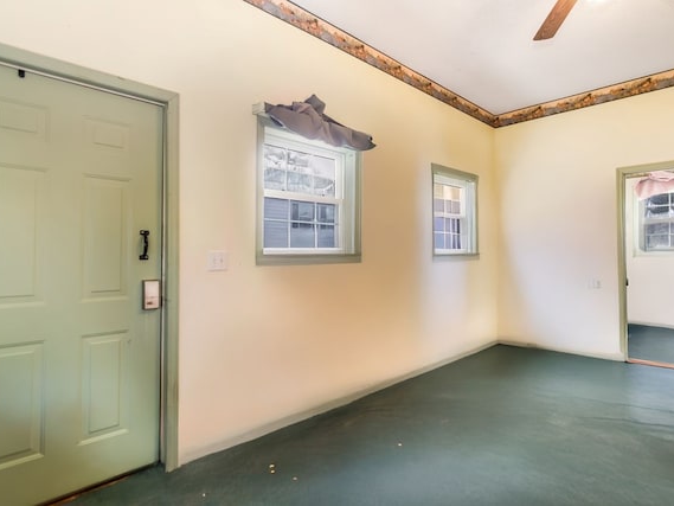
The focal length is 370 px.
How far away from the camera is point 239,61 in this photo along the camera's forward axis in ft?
8.18

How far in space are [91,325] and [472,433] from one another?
2.49 m

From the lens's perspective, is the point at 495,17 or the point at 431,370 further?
the point at 431,370

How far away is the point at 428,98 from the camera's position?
4017 mm

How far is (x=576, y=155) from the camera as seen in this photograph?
4474 mm

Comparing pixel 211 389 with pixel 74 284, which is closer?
pixel 74 284

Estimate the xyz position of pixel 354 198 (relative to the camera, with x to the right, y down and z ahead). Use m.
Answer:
(0.16, -0.47, 3.23)

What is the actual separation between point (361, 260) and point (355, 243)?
0.16m

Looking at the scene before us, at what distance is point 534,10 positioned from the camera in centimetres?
279

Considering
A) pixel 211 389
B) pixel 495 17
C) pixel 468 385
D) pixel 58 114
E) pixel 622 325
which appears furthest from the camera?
pixel 622 325

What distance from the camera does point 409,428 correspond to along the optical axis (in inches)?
105

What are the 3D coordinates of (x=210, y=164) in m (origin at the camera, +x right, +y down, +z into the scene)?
(-0.79, -0.56, 2.35)

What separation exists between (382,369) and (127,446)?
6.83 ft

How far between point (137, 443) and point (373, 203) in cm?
246

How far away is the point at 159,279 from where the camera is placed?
2.22 meters

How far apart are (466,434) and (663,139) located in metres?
3.87

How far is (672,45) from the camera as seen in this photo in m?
3.33

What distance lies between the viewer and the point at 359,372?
3246mm

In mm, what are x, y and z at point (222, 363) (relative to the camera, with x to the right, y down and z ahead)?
(-733, 706, 2398)

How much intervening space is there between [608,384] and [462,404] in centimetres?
159

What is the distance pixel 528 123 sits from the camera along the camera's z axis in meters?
4.81

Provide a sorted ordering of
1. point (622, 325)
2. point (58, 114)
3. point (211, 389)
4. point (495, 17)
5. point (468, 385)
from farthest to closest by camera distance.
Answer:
point (622, 325) → point (468, 385) → point (495, 17) → point (211, 389) → point (58, 114)

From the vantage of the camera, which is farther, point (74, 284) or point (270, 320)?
point (270, 320)
